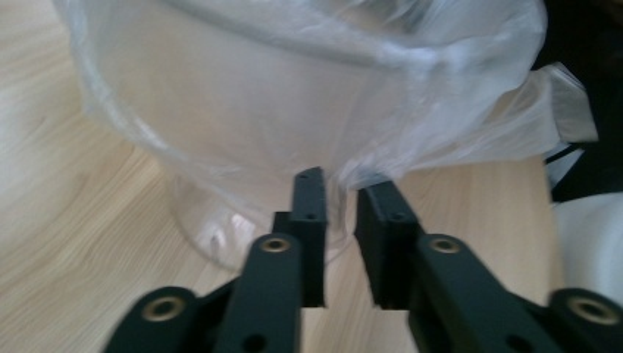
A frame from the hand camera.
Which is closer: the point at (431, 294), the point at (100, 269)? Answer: point at (431, 294)
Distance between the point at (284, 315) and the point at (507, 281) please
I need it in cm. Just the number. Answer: 24.7
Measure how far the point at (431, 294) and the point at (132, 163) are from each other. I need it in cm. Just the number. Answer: 22.7
